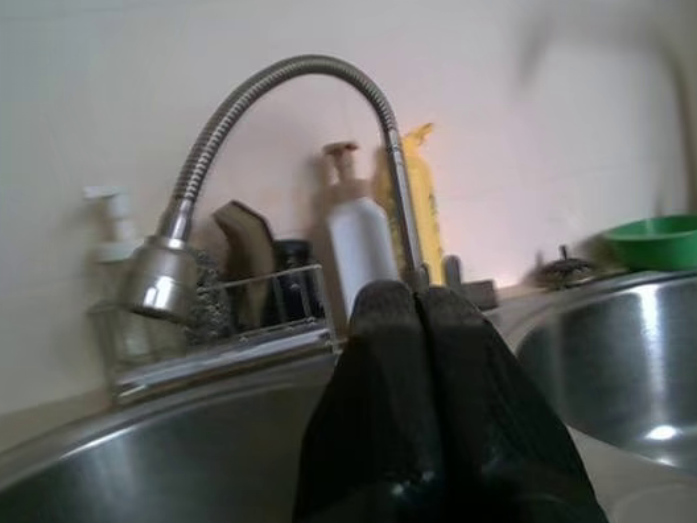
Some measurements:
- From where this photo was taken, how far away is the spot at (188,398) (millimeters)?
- It's roughly 459 mm from the lens.
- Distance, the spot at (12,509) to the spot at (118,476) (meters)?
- approx 0.066 m
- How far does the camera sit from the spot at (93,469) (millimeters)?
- It's about 409 mm away.
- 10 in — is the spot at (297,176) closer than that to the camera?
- No
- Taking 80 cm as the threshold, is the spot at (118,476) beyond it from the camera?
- No
